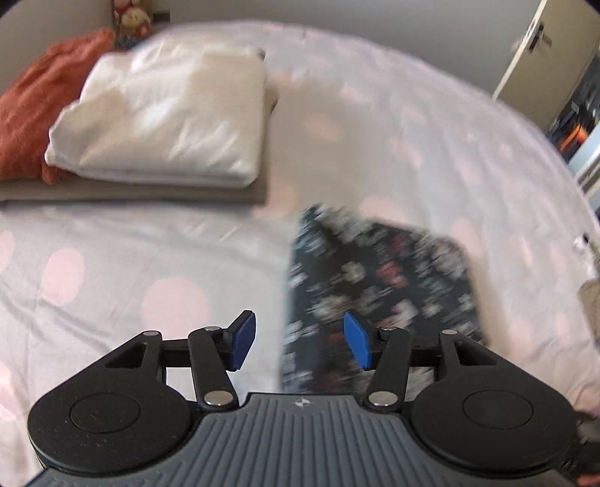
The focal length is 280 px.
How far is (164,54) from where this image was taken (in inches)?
11.09

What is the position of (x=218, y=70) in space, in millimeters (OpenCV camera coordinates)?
(-101, -222, 285)

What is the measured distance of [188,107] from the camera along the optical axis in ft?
0.83

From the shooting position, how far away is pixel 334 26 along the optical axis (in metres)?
1.24

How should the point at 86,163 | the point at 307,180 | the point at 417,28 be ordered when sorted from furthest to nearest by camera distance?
1. the point at 417,28
2. the point at 307,180
3. the point at 86,163

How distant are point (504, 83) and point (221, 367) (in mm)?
2095

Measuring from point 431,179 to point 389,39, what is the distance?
145.3 centimetres

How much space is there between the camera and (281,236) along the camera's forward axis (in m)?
0.31

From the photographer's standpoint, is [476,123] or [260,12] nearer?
[476,123]

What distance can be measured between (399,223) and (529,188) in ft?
1.56

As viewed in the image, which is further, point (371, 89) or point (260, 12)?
point (260, 12)

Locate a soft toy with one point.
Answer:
(131, 18)

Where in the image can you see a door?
(532, 49)

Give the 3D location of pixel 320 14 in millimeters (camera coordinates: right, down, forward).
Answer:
(112, -1354, 1185)

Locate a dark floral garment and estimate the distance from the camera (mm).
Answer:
(375, 277), 257 mm

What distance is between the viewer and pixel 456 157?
480mm

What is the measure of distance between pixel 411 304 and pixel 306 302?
0.351ft

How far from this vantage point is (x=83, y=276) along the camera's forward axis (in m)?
0.23

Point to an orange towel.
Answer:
(29, 105)

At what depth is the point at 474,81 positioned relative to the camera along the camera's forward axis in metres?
1.34

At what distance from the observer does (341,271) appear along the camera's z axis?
9.63 inches
